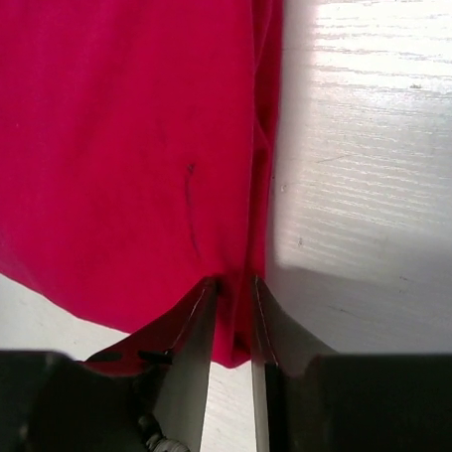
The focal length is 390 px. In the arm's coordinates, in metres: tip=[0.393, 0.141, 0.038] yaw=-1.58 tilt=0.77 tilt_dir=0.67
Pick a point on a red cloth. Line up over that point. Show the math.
Red cloth: at (112, 123)
Where the gripper would land: (240, 281)
Error right in the picture ≈ -0.060 m
Error up in the picture ≈ 0.059 m
Picture right, in the arm's axes = (cos(yaw), sin(yaw)) = (cos(-1.58), sin(-1.58)) = (-0.009, -1.000)
Picture up, in the arm's axes = (-sin(yaw), cos(yaw)) = (1.000, -0.009)
Move = error right * picture right + error up * picture up = -0.060 * (-0.009, -1.000) + 0.059 * (1.000, -0.009) = (0.060, 0.059) m
Goal = tip + move = (0.393, 0.141) + (0.060, 0.059) = (0.453, 0.200) m
Length of the move = sqrt(0.060^2 + 0.059^2) = 0.084 m
Already lined up (within 0.02 m)? 0.084 >= 0.02, so no
